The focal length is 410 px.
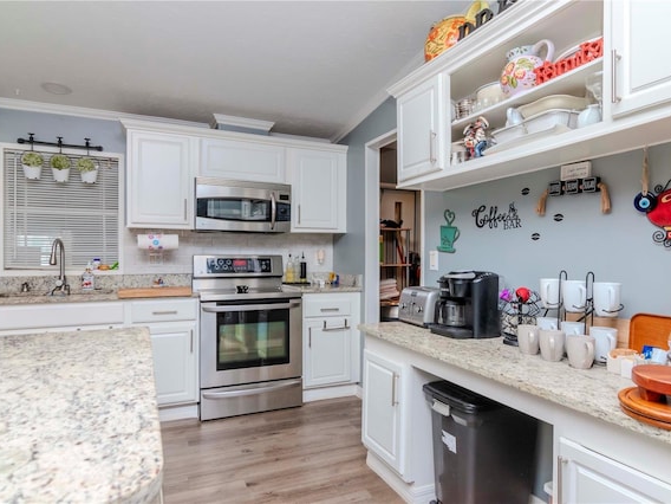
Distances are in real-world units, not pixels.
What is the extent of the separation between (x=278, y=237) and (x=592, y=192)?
9.54ft

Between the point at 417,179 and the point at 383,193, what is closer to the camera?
the point at 417,179

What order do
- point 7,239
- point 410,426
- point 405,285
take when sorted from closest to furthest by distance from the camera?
1. point 410,426
2. point 7,239
3. point 405,285

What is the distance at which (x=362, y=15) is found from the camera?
7.35ft

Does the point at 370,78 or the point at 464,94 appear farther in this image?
the point at 370,78

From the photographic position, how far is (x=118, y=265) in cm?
358

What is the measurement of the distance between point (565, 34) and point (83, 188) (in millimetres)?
3645

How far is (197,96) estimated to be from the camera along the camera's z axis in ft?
10.9

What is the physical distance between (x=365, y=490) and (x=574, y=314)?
1.39 metres

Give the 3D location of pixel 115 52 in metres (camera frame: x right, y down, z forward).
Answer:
(-1.40, -1.27, 2.65)

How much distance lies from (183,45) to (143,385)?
2.26 meters

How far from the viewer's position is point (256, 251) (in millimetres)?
3984

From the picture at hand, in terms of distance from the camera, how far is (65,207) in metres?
3.51

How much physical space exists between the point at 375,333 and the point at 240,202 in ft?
6.18

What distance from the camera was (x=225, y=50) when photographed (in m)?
2.62

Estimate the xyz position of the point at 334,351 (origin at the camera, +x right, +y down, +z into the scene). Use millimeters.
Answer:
(-2, 879, 3596)

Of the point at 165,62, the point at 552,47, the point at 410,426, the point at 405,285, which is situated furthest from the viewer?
the point at 405,285

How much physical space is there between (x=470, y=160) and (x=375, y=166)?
5.58ft

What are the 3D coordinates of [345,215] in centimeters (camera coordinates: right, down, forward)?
(10, -35, 396)

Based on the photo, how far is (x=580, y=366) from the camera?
1.43 m

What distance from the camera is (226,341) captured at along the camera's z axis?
3231 millimetres

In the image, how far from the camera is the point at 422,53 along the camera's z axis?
2.67m
